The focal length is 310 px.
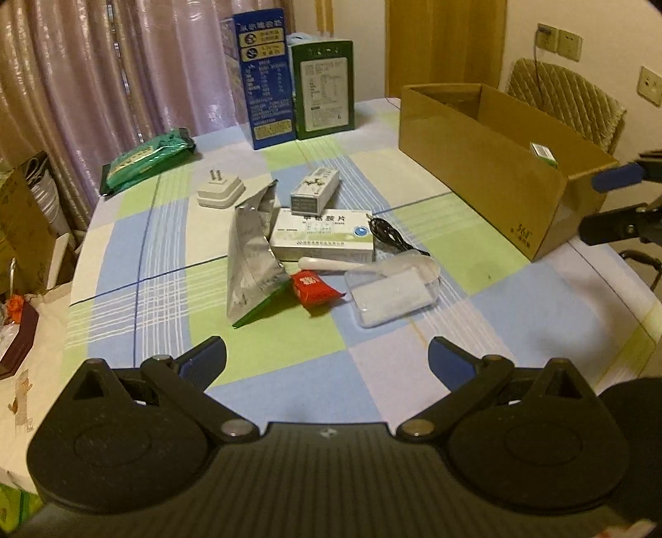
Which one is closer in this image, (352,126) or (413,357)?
(413,357)

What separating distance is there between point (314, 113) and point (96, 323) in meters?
0.528

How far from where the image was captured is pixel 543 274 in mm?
327

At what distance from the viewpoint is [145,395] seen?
7.7cm

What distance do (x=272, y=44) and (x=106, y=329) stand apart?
0.519m

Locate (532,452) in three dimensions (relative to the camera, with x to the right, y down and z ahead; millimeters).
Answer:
(41, 38, 43)

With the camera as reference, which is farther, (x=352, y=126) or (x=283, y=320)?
(x=352, y=126)

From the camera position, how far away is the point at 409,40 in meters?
0.669

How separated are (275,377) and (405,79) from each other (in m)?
0.846

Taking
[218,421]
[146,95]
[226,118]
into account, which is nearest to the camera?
[218,421]

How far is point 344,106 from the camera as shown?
57.5cm

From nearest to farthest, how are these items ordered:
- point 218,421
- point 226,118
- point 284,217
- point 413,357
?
point 218,421
point 413,357
point 284,217
point 226,118

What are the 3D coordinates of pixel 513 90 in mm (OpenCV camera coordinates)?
(614, -577, 767)

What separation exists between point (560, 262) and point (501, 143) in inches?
7.19

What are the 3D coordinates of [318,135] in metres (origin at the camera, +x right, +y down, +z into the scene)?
(-0.020, -0.268, 0.602)

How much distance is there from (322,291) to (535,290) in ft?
0.839

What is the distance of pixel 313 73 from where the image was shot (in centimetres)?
50.1

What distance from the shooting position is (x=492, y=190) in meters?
0.369

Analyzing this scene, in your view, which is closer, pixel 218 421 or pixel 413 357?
pixel 218 421

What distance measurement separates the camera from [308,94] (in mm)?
530

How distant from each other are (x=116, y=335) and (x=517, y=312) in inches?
18.14

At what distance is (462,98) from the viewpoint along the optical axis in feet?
1.677

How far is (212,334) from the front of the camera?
30.0 centimetres
